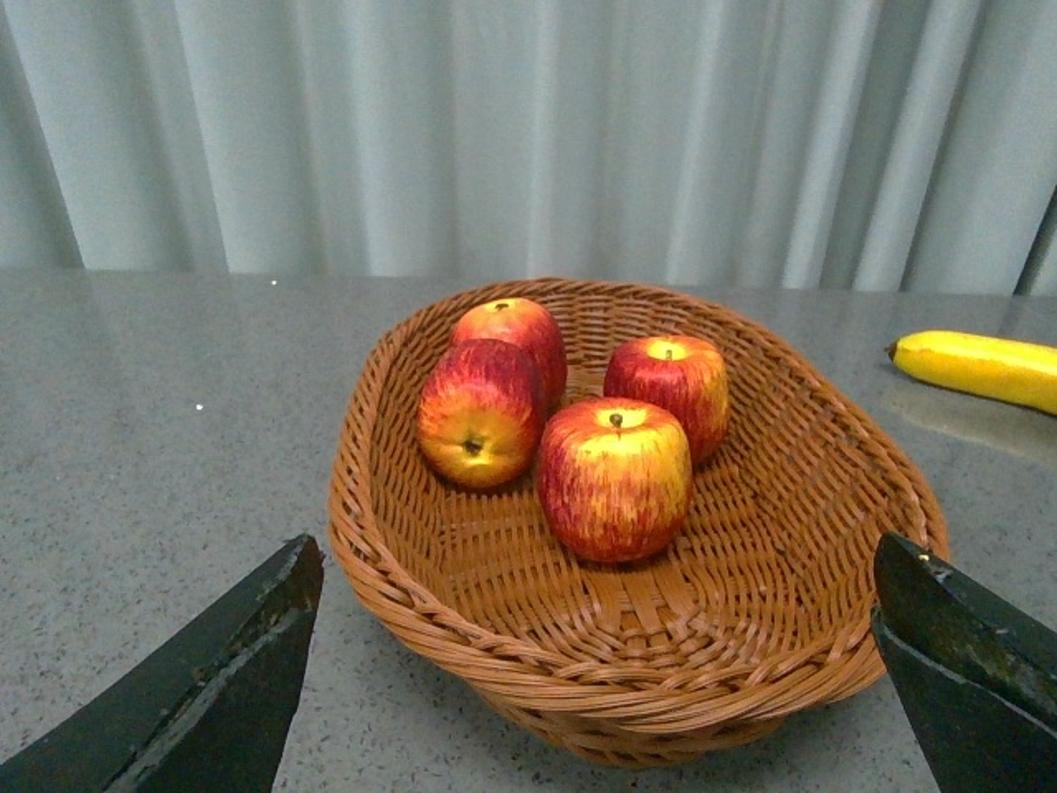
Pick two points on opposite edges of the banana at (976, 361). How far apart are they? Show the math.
True span ≈ 4.1 cm
Edges: (969, 391), (983, 335)
Apparent span = sqrt((983 - 969)^2 + (391 - 335)^2) = 58 px
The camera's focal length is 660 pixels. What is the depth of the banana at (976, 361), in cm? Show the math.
Distance = focal length * true span / apparent span = 660 * 4.1 / 58 = 46.7 cm
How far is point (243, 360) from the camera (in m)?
0.50
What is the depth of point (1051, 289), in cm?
66.6
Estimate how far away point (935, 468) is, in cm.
39.2
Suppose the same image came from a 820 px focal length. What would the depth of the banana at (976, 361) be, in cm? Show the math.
Distance = focal length * true span / apparent span = 820 * 4.1 / 58 = 58.0 cm
